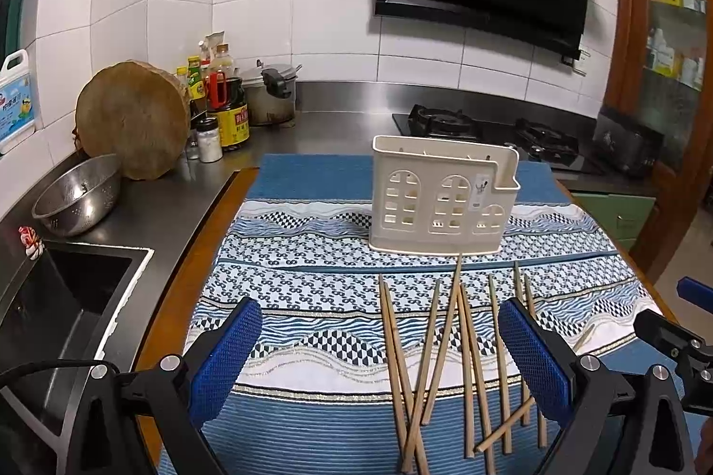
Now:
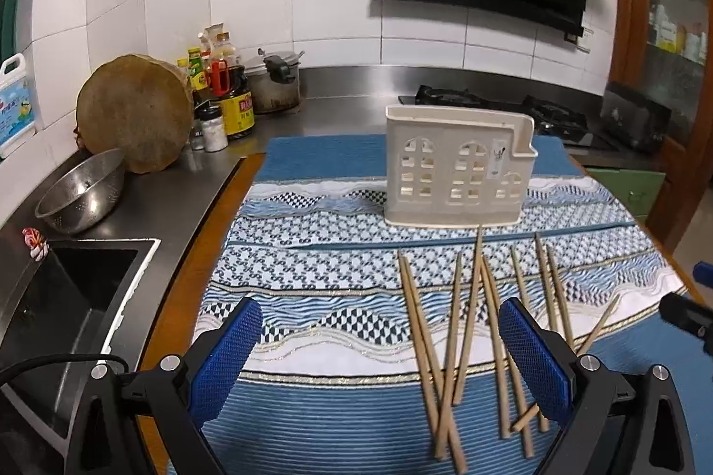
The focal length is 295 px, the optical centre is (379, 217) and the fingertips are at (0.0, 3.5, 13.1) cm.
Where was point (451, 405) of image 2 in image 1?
[420, 424]
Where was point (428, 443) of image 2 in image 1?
[396, 458]
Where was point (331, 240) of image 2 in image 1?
[316, 263]
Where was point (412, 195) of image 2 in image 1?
[396, 223]
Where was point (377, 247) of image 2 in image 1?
[360, 272]
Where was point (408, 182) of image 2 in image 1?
[392, 211]
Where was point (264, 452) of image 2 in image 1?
[248, 459]
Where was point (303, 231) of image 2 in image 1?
[290, 253]
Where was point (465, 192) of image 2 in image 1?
[447, 222]
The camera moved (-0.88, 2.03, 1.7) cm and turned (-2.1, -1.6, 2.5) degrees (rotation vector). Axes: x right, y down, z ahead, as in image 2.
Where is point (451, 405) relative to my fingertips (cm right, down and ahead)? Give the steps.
Same point in image 1: (420, 424)
Lens distortion: too large to triangulate
Estimated depth: about 20.0 cm
Right of the camera: about 5.9 cm
Down from the camera: about 15.4 cm
From the fingertips = (right, down, depth) - fingertips = (5.9, 15.4, 20.0) - (0.0, 3.5, 13.1) = (5.9, 11.9, 6.9) cm
Between the fingers? no
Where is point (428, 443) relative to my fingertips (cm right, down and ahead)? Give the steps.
Same point in image 1: (396, 458)
Lens distortion: too large to triangulate
Estimated depth: about 17.5 cm
Right of the camera: about 3.7 cm
Down from the camera: about 17.5 cm
From the fingertips = (right, down, depth) - fingertips = (3.7, 17.5, 17.5) - (0.0, 3.5, 13.1) = (3.7, 14.0, 4.4) cm
Between the fingers? no
